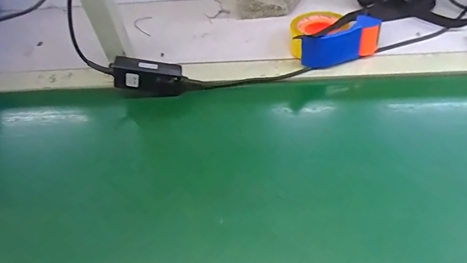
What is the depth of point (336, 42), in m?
0.622
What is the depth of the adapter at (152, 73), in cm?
62.3
